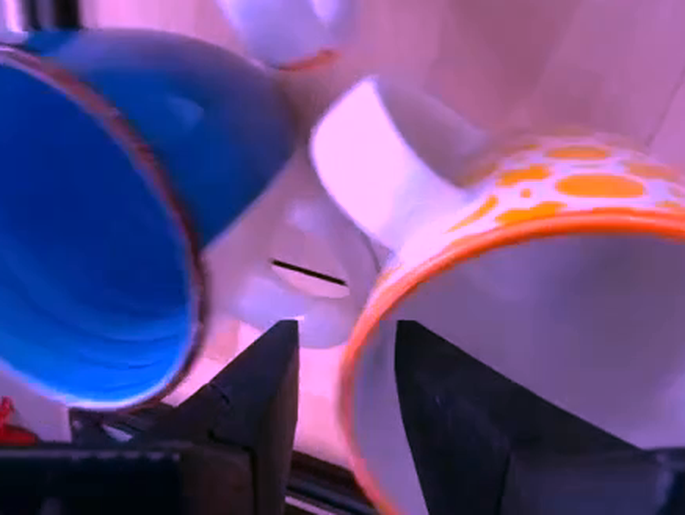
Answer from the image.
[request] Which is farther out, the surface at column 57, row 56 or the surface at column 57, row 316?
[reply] surface at column 57, row 316
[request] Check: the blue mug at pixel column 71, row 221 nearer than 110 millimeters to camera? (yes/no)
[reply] no
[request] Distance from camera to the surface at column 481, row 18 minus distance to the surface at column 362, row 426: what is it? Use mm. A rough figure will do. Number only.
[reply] 56
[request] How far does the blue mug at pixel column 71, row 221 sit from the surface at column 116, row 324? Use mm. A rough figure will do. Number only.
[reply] 35
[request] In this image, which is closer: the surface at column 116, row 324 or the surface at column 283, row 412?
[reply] surface at column 283, row 412
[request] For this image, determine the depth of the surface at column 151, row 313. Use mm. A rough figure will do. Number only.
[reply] 143
